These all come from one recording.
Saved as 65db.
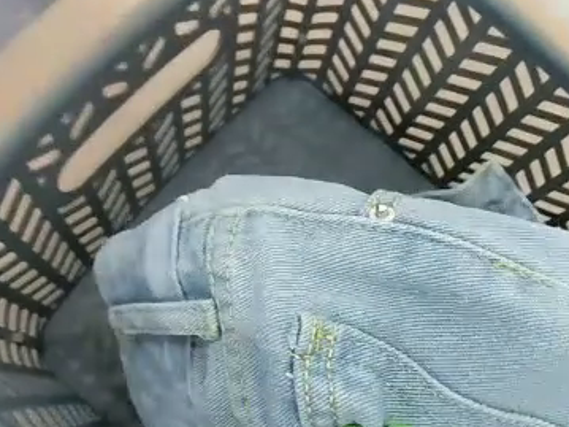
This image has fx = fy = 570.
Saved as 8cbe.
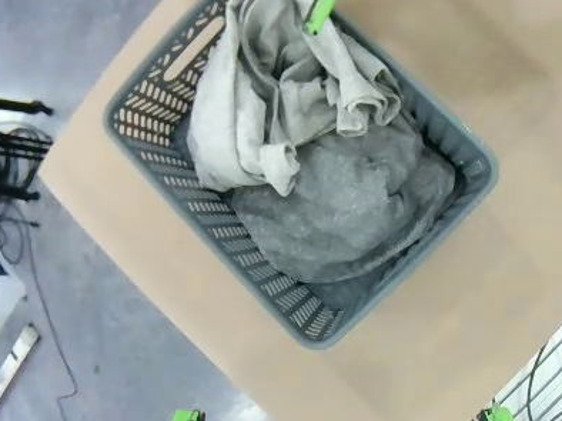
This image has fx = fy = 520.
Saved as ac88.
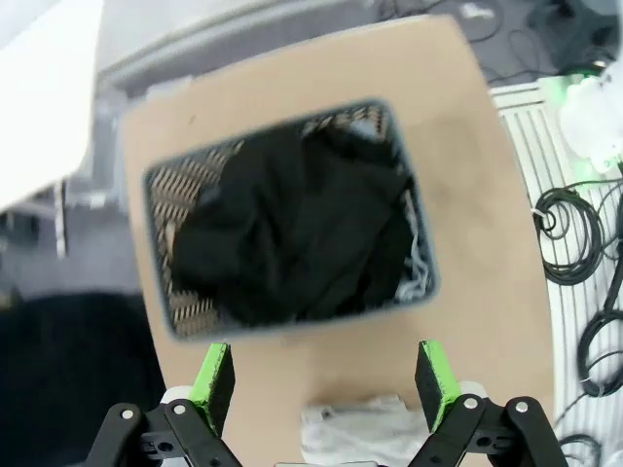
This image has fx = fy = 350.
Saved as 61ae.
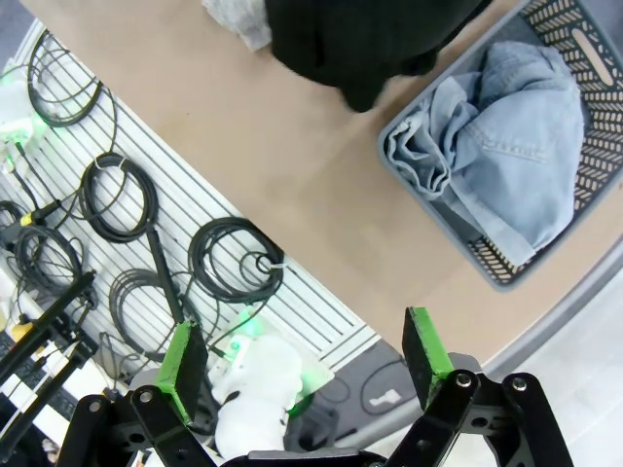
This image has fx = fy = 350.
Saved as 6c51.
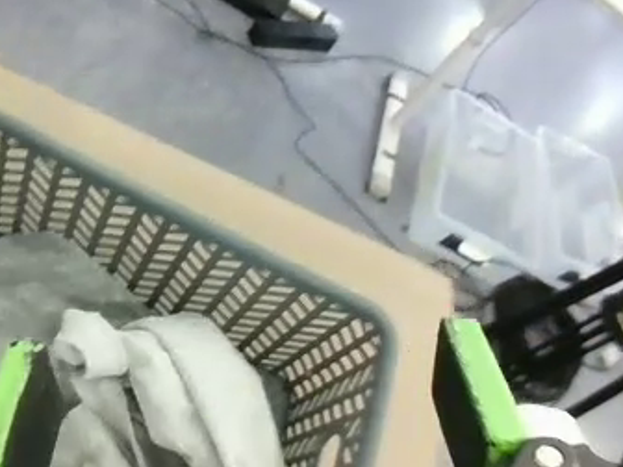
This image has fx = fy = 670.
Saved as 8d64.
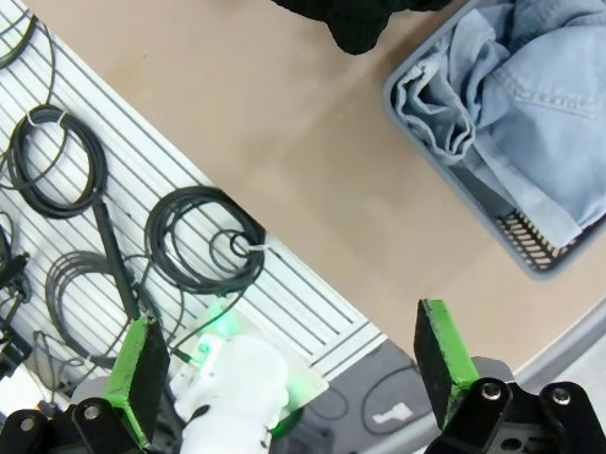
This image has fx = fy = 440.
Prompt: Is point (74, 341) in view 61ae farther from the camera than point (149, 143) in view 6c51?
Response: yes

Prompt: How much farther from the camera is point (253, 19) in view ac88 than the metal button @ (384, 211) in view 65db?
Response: 135.8 cm

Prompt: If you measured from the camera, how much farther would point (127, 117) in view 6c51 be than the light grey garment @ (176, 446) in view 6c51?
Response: 128.2 cm

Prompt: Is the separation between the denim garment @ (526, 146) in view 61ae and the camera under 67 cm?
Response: yes

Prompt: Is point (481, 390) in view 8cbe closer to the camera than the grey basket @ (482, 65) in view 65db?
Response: no

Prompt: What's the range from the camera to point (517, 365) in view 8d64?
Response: 52.7 cm

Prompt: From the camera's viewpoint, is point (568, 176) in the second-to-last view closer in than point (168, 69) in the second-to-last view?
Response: no

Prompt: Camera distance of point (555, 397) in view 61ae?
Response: 116.3 cm

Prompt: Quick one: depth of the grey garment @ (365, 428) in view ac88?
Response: 40.1 cm

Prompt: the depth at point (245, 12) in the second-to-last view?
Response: 196.2 cm

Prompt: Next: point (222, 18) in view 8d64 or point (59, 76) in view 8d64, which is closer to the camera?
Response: point (222, 18) in view 8d64

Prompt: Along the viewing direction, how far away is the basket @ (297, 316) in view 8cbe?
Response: 44.9 cm

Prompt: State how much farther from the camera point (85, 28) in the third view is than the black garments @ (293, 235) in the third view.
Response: 30.9 cm

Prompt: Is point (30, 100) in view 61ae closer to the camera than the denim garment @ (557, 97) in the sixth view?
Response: no

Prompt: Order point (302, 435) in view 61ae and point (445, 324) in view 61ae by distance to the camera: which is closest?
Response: point (445, 324) in view 61ae

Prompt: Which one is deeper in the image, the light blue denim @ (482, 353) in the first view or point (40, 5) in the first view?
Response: point (40, 5) in the first view

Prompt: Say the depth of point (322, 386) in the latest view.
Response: 71.6 cm

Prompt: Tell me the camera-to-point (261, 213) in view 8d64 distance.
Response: 47.8 cm

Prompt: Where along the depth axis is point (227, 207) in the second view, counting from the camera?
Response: 55.1 cm

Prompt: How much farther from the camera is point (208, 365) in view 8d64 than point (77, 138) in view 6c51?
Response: 13.3 cm

